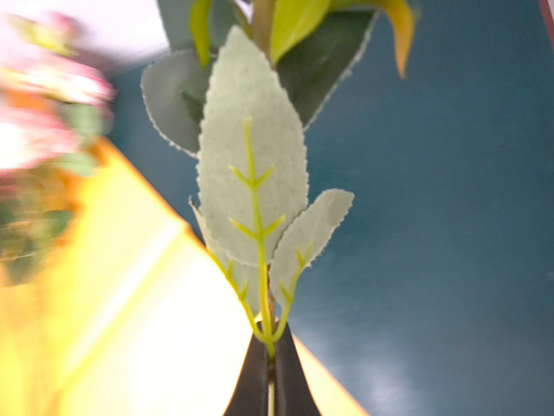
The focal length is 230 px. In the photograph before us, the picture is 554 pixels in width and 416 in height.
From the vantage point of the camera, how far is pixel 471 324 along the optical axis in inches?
8.53

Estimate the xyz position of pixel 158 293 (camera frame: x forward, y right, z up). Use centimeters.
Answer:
(26.7, -13.8, -9.3)

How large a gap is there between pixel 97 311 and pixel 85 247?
77 millimetres

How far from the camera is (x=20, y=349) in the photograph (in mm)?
300

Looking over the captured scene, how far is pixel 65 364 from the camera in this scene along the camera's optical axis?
0.287 metres

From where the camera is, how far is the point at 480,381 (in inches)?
8.47

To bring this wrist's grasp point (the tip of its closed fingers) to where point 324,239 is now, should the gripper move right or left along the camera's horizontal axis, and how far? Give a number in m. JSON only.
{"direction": "right", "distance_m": 0.022}

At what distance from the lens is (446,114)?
223 mm

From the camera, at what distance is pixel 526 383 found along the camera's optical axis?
21.0cm

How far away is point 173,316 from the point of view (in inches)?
10.37

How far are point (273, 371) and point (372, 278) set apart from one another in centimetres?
18.6

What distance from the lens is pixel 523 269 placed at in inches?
8.31

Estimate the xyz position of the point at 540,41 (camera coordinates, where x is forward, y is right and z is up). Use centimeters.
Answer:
(21.2, 23.0, 13.7)

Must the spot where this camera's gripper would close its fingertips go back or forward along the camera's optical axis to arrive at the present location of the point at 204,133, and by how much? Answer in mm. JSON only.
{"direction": "back", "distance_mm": 33}

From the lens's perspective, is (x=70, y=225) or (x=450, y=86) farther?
(x=70, y=225)

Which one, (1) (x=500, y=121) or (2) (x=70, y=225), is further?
(2) (x=70, y=225)

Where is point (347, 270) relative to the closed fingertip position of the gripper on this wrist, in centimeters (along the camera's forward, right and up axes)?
(13.9, 7.5, -0.9)

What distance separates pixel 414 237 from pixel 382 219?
0.032m

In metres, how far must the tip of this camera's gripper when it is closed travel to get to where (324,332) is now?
0.165

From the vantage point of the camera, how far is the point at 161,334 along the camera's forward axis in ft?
0.872

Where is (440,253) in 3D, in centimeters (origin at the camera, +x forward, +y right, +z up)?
(22.2, 14.9, -3.8)

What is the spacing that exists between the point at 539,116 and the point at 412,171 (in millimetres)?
109

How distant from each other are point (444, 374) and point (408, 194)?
154 mm

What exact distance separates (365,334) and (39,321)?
1.329 feet
